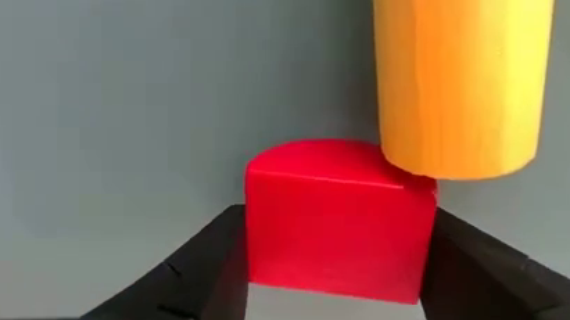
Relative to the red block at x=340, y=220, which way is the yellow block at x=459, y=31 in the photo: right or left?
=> Right.
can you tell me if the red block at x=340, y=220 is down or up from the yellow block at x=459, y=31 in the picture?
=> Down.
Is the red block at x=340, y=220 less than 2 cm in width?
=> No.
